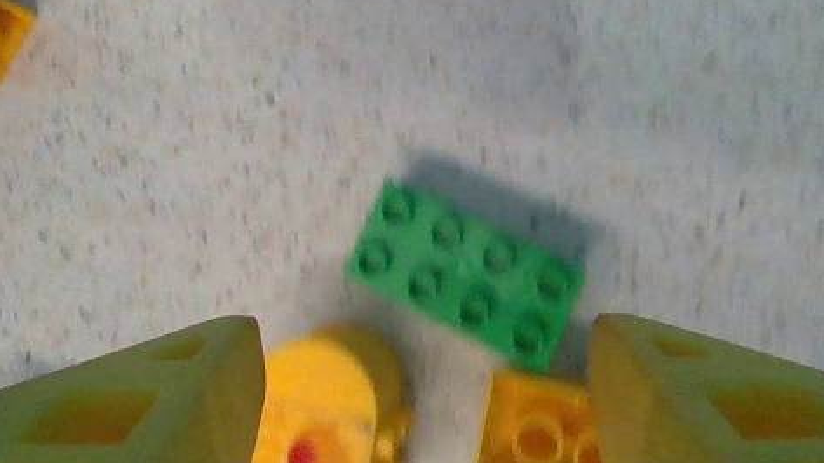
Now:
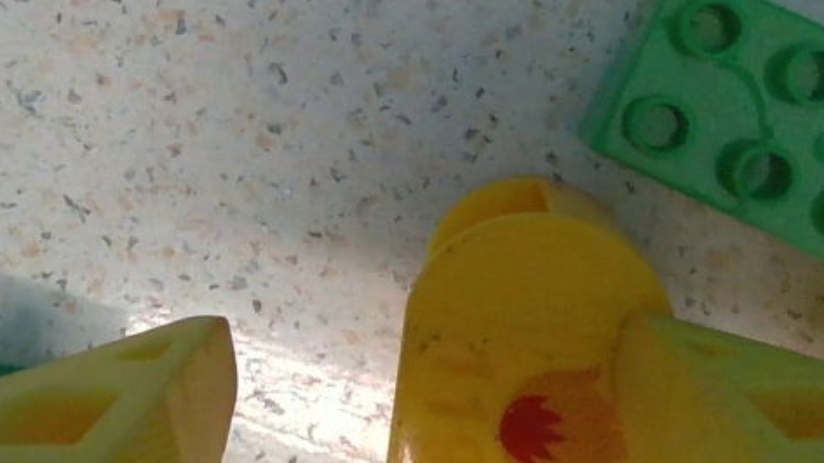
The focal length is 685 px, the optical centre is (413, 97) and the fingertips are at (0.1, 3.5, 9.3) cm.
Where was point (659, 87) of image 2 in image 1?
[378, 238]
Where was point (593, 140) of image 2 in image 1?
[350, 269]
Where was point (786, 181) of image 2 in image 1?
[440, 288]
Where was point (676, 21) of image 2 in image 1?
[386, 204]
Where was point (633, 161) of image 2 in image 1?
[366, 280]
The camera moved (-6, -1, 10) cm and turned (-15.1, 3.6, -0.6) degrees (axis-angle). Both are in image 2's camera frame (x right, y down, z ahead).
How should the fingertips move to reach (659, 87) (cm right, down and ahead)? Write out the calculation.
Same point in image 1: (378, 238)
Lens distortion: small
With the camera's turn undone = (378, 238) rotated by (15.1, -3.6, 0.6) degrees = (335, 55)
Parallax in x = 335 - 659 = -324 px
Pixels from centre = 335 - 413 = -78 px
Depth = (focal length * move right - pixels from centre * move ahead) / parallax = (685 * (-6) - (-78) * 10) / (-324) = (-4110 - (-780)) / (-324) = -3330 / (-324) = 10.3 cm
Right of the camera = (x - centre x) * depth / focal length = (659 - 413) * 10.3 / 685 = 3.7 cm
Down from the camera = (y - centre y) * depth / focal length = (87 - 97) * 10.3 / 685 = -0.2 cm
From the fingertips = (right, down, depth) - fingertips = (3.7, -0.2, 10.3) - (0.1, 3.5, 9.3) = (3.6, -3.7, 1.0) cm
Between the fingers? no
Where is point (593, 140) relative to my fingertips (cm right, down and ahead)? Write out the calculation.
Same point in image 1: (350, 269)
Lens distortion: small
With the camera's turn undone = (350, 269) rotated by (15.1, -3.6, 0.6) degrees = (308, 85)
Parallax in x = 308 - 593 = -285 px
Pixels from centre = 308 - 413 = -105 px
Depth = (focal length * move right - pixels from centre * move ahead) / parallax = (685 * (-6) - (-105) * 10) / (-285) = (-4110 - (-1050)) / (-285) = -3060 / (-285) = 10.7 cm
Right of the camera = (x - centre x) * depth / focal length = (593 - 413) * 10.7 / 685 = 2.8 cm
Down from the camera = (y - centre y) * depth / focal length = (140 - 97) * 10.7 / 685 = 0.7 cm
From the fingertips = (right, down, depth) - fingertips = (2.8, 0.7, 10.7) - (0.1, 3.5, 9.3) = (2.7, -2.8, 1.4) cm
Between the fingers? no
